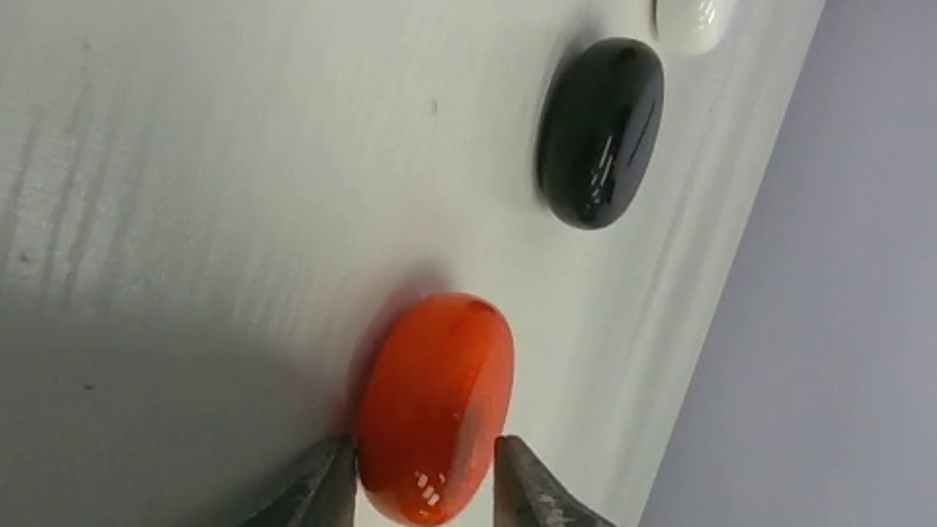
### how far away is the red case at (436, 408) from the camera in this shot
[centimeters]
14

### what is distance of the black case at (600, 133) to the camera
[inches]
7

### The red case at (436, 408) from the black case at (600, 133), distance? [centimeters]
8

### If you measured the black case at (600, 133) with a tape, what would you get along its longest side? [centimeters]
5

